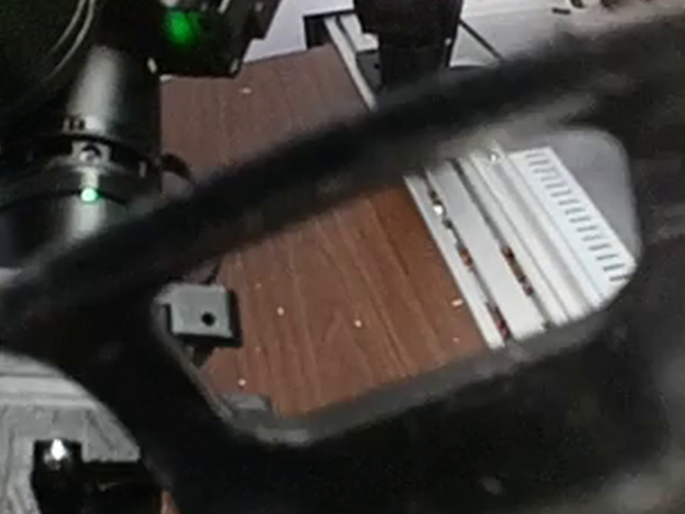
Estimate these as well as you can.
distance the spot at pixel (296, 346) to the spot at pixel (287, 100) (cm): 32.1
the spot at pixel (244, 355) camera depth (cm): 49.1
the spot at pixel (287, 100) distance from lens (cm): 73.4
